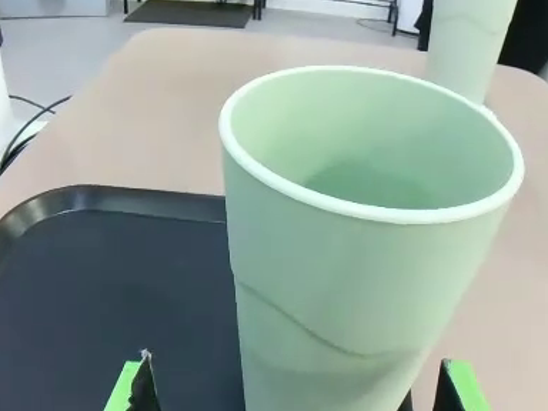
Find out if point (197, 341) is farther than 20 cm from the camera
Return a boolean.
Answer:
true
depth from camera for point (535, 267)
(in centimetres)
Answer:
34.0 cm
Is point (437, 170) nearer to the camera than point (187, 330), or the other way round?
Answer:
point (437, 170)
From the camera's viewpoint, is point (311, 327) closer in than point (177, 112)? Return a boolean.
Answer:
true
